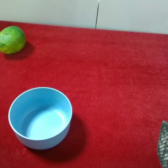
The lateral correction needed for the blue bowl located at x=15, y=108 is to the left.
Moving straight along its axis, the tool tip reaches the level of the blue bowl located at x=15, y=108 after 25.8 centimeters.
